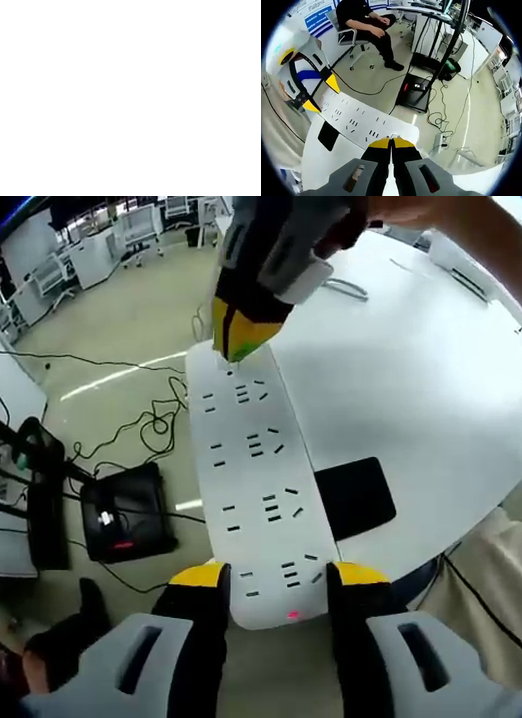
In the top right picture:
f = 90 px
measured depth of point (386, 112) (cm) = 93.2
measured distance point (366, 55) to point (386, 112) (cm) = 106.1
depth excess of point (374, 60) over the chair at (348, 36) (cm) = 50.7
